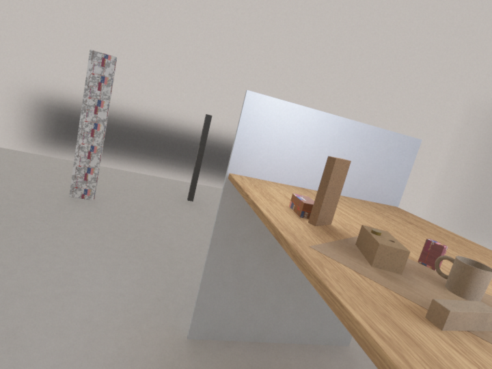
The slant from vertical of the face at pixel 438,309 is 0 deg.
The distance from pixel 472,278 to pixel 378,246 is 0.20 meters.
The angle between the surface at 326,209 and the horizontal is 90 deg.
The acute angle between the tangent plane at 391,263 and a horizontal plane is 90 deg.
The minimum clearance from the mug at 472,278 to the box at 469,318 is 0.10 meters.
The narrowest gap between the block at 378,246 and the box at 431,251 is 0.10 meters.
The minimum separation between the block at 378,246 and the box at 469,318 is 0.16 meters.
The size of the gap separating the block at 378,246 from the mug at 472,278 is 0.08 meters.
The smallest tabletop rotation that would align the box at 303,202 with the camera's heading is 13 deg.
